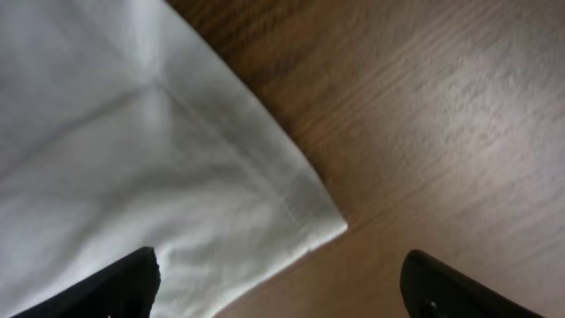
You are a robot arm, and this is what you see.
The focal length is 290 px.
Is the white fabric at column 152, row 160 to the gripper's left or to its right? left
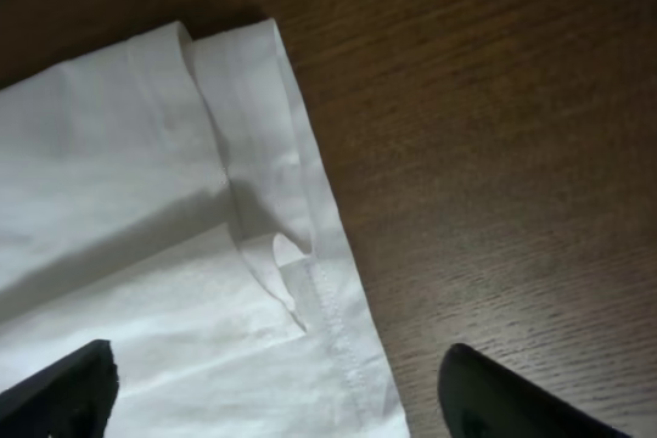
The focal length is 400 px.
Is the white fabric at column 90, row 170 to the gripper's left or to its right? left
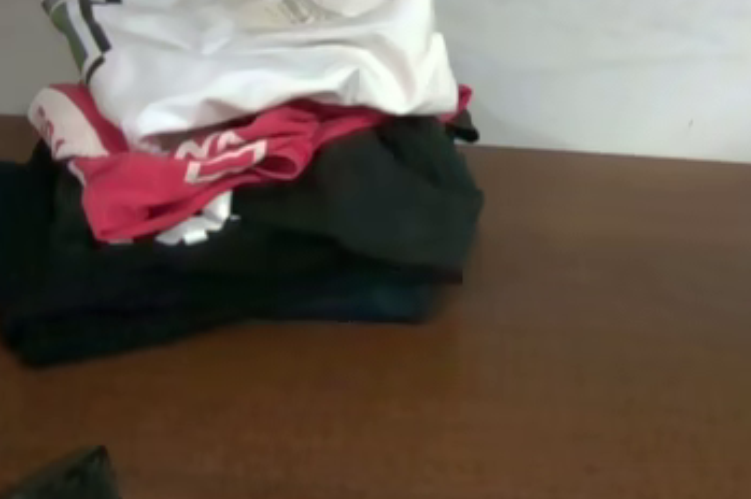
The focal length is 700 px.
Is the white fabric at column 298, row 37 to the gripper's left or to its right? left
